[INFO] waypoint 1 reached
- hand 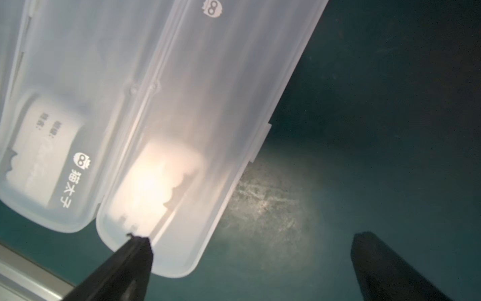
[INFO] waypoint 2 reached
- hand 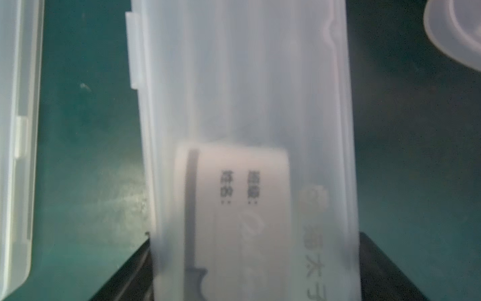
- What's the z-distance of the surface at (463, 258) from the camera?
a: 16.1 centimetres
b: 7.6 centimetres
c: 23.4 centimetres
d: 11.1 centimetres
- a
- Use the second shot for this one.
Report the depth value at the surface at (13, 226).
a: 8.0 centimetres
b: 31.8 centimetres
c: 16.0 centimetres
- c
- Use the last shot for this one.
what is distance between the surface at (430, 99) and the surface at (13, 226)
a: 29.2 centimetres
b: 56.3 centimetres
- a
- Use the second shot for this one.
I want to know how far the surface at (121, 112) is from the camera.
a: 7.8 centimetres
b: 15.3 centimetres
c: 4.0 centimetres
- b
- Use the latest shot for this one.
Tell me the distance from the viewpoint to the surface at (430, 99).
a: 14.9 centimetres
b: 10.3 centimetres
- a
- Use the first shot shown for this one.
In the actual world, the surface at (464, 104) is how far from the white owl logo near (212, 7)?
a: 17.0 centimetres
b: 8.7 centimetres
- a
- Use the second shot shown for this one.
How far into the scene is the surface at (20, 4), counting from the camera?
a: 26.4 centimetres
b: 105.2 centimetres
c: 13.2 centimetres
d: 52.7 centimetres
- c
